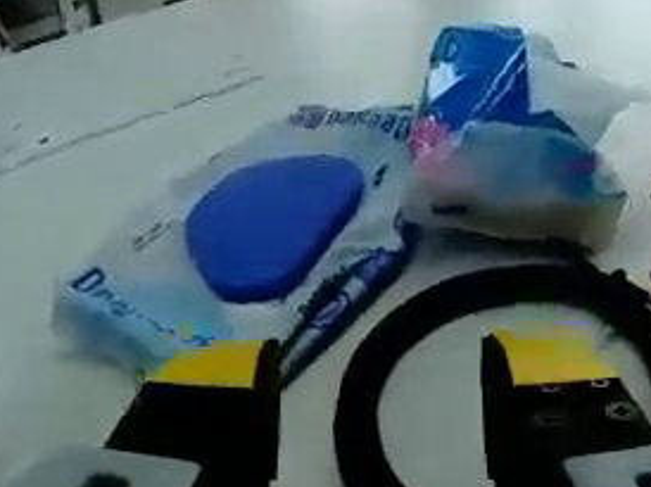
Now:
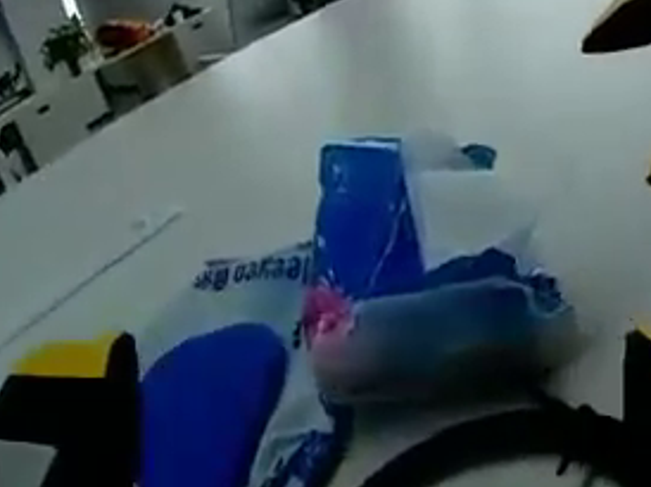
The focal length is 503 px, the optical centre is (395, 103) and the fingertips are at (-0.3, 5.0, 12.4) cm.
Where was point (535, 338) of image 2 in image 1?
[594, 207]
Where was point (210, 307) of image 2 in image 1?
[298, 139]
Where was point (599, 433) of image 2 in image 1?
[627, 300]
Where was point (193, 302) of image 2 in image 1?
[280, 134]
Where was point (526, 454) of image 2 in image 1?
[559, 304]
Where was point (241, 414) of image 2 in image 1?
[311, 224]
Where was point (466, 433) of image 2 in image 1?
[514, 275]
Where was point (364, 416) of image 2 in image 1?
[433, 240]
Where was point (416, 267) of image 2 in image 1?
[524, 108]
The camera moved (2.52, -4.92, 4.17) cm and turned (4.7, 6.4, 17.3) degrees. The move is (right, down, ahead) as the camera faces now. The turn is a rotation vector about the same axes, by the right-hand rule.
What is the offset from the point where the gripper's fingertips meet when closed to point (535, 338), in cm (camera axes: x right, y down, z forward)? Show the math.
Same point in image 1: (594, 207)
Lens distortion: too large to triangulate
Depth ≈ 17.4 cm
Right of the camera ≈ 5.4 cm
Down from the camera ≈ 9.1 cm
From the fingertips = (right, down, depth) − fingertips = (5.4, 9.1, 17.4) − (-0.3, 5.0, 12.4) = (5.7, 4.1, 5.0) cm
Would closing now pinch that exact spot? no
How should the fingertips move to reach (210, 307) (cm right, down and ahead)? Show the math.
Same point in image 1: (298, 139)
Lens distortion: too large to triangulate
Depth ≈ 26.3 cm
Right of the camera ≈ -10.8 cm
Down from the camera ≈ 12.0 cm
From the fingertips = (right, down, depth) − fingertips = (-10.8, 12.0, 26.3) − (-0.3, 5.0, 12.4) = (-10.5, 7.0, 13.9) cm
Would closing now pinch that exact spot? no
